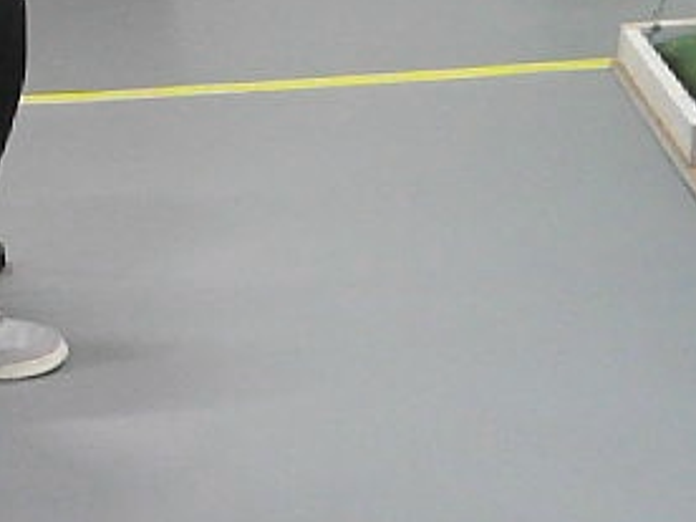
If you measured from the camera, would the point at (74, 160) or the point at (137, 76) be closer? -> The point at (74, 160)
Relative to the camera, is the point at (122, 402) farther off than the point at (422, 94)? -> Nope
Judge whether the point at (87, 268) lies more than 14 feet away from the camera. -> Nope
